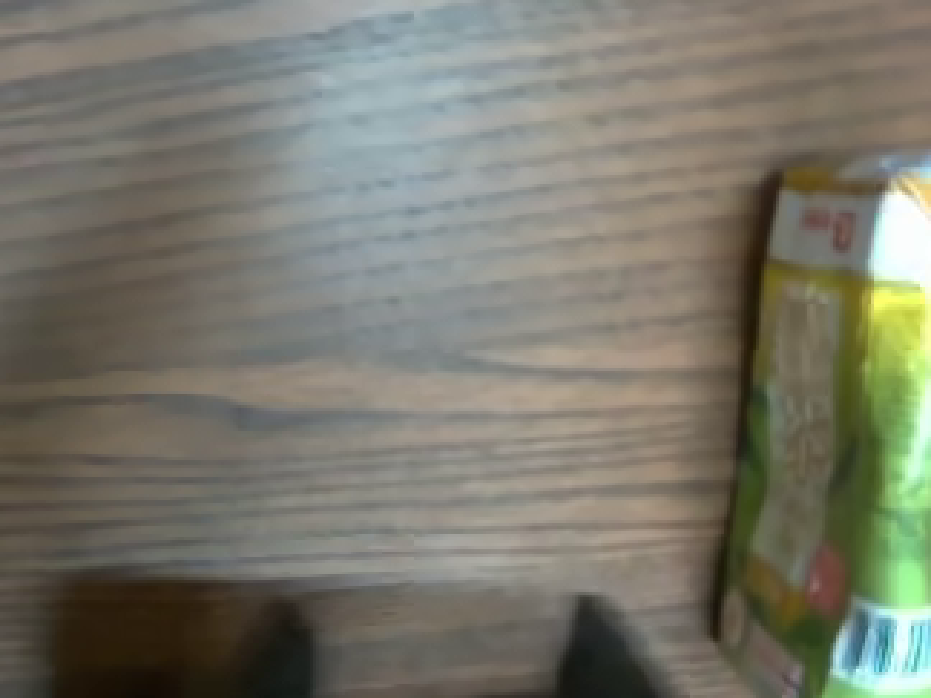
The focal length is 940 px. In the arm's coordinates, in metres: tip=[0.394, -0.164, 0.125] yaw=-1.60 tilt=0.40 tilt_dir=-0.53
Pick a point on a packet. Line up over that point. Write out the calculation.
Packet: at (909, 239)
Where the gripper would land: (303, 399)
Error right in the image: about 0.115 m
Error up in the image: about 0.040 m
Image right, in the arm's axes = (cos(yaw), sin(yaw)) = (cos(-1.60), sin(-1.60)) = (-0.029, -1.000)
Image up, in the arm's axes = (-sin(yaw), cos(yaw)) = (1.000, -0.029)
Move = error right * image right + error up * image up = 0.115 * (-0.029, -1.000) + 0.040 * (1.000, -0.029) = (0.037, -0.116) m
New position = tip + move = (0.394, -0.164) + (0.037, -0.116) = (0.431, -0.280) m
Distance to move = sqrt(0.037^2 + (-0.116)^2) = 0.122 m
Lined up to begin with (within 0.02 m)? 0.122 >= 0.02, so no
